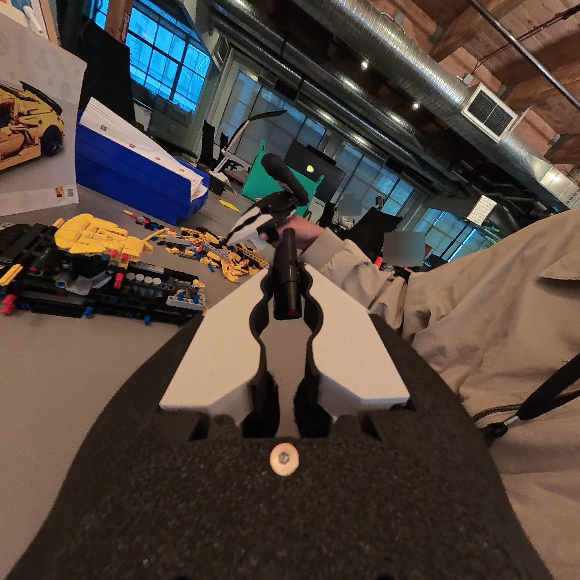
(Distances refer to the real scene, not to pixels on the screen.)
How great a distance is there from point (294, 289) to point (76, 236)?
0.213 metres

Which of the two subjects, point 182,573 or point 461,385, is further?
point 461,385

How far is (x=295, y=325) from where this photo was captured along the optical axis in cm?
40.7

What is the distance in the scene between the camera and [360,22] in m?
2.667

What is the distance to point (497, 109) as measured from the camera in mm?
3010

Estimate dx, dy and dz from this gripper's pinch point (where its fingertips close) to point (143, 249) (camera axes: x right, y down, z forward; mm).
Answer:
(-155, -29, 105)

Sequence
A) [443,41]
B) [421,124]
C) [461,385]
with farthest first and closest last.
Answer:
1. [421,124]
2. [443,41]
3. [461,385]

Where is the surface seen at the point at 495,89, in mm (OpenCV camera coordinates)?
(2918, -2837, 3449)

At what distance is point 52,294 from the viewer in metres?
0.217

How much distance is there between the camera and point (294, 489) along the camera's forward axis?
0.045 metres

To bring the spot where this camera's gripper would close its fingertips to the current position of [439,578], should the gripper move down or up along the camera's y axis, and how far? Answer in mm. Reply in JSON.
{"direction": "down", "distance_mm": 58}

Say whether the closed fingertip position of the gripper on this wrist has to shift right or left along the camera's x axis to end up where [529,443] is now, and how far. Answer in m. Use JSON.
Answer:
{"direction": "right", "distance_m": 0.234}

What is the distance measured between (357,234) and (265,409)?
1.419m

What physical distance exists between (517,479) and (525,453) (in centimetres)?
2.7

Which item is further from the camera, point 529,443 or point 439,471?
point 529,443

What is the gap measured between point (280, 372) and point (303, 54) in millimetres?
5640

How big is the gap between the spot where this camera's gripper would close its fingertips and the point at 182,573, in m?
0.130

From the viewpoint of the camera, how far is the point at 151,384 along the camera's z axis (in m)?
0.069

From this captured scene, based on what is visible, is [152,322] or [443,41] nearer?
[152,322]

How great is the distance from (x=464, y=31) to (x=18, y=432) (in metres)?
4.303

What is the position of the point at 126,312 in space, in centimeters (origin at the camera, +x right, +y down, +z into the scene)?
(-16.3, 2.2, 24.2)

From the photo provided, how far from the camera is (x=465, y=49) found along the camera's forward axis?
3180 millimetres

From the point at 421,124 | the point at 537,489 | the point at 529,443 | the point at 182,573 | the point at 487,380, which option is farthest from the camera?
the point at 421,124

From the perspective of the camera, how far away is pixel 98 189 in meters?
0.467

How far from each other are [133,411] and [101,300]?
8.47 inches

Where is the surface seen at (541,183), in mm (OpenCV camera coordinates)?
(3616, -1534, 3495)

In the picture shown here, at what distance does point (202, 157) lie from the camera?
280.8 centimetres
